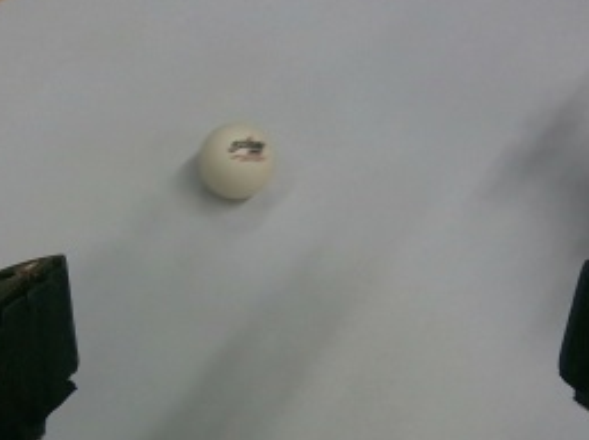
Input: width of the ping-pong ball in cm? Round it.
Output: 4
